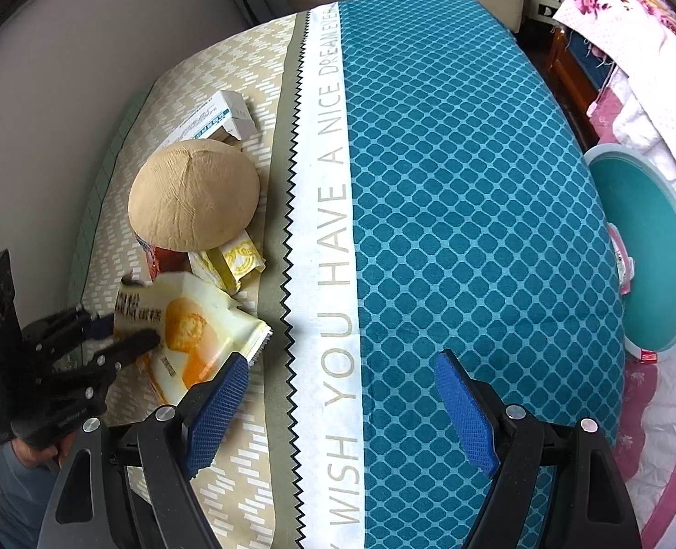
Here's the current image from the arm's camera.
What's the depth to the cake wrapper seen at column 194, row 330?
16.1 centimeters
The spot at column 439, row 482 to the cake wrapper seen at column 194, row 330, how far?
17.4 centimeters
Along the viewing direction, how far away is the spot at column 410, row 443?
13.3 centimeters
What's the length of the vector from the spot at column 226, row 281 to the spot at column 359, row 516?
17.0 centimeters
